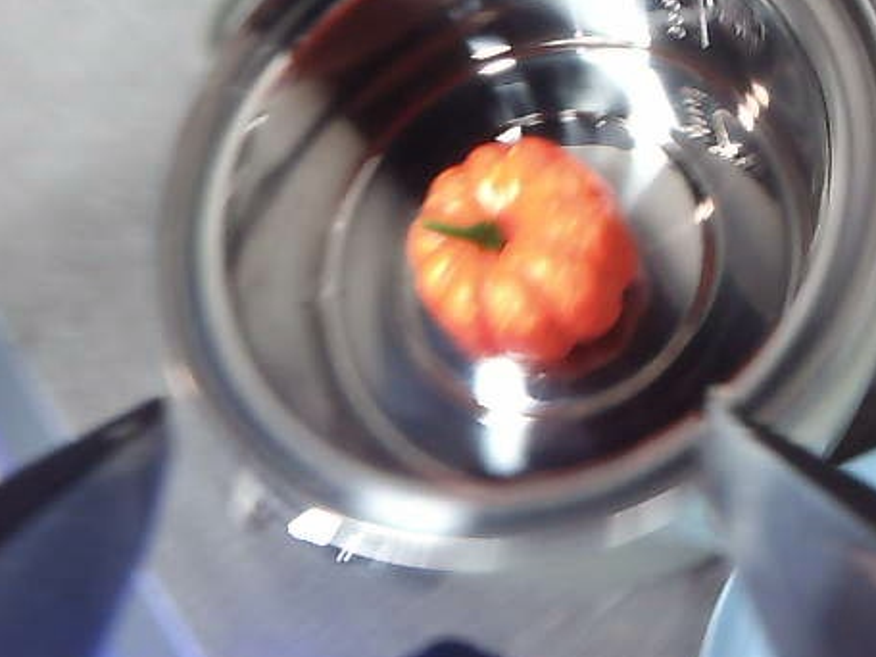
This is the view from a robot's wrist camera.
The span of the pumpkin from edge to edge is 7.5 centimetres.
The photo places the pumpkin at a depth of 28.9 centimetres.
